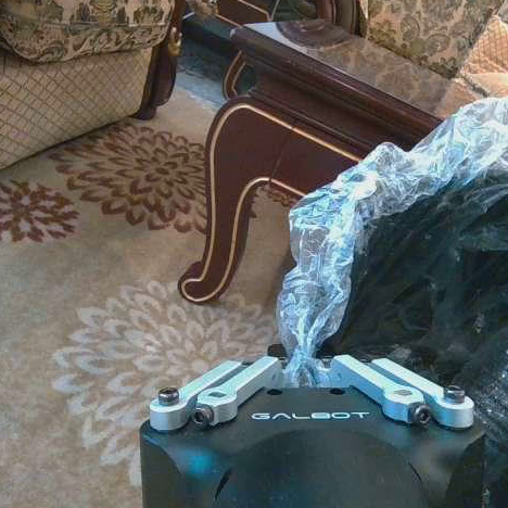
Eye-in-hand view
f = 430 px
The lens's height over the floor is 594 millimetres.
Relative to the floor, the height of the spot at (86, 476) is 0 millimetres.
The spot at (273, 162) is 340 millimetres above the floor.
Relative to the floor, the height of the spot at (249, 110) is 396 millimetres.
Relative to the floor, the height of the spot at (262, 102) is 416 millimetres.
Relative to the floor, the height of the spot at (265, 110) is 407 millimetres.
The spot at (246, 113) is 391 millimetres above the floor.
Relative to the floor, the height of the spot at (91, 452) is 0 millimetres.
